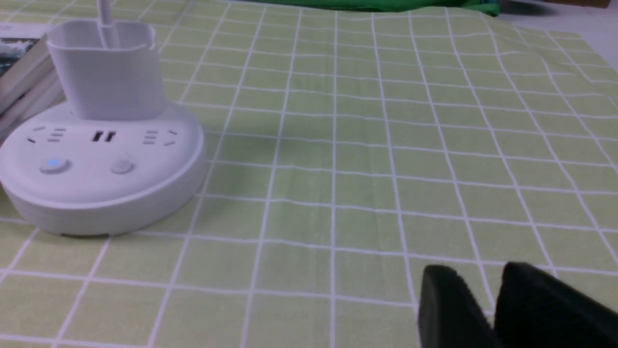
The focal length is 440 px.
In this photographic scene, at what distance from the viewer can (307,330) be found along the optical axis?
24.6cm

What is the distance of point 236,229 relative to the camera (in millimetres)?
298

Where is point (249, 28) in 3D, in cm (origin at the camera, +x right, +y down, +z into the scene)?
(-8.5, -19.1, 54.8)

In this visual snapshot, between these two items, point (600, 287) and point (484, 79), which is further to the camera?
point (484, 79)

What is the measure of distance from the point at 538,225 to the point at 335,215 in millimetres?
151

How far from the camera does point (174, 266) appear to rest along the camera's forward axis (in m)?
0.272

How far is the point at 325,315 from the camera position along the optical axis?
25.4 centimetres

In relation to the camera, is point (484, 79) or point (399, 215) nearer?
point (399, 215)

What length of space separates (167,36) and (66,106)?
8.27 inches

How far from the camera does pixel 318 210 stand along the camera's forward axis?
31.8cm

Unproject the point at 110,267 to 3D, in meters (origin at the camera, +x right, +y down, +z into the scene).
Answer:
(-0.126, 0.052, 0.267)

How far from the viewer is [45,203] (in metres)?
0.265

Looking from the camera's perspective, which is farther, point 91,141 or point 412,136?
point 412,136

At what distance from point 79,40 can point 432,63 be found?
1.201 feet

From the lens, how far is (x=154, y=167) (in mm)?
292

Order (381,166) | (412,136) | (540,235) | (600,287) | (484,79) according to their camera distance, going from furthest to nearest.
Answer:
(484,79) > (412,136) > (381,166) > (540,235) > (600,287)

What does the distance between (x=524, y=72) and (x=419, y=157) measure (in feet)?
0.749

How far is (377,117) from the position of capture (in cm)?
41.9

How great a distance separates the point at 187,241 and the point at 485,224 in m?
0.212

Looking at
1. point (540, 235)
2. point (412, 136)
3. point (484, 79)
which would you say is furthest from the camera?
point (484, 79)

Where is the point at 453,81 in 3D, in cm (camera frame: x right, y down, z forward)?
(14.9, -11.0, 48.3)

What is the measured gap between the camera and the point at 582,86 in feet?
1.636

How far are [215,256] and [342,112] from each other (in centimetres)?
20.3
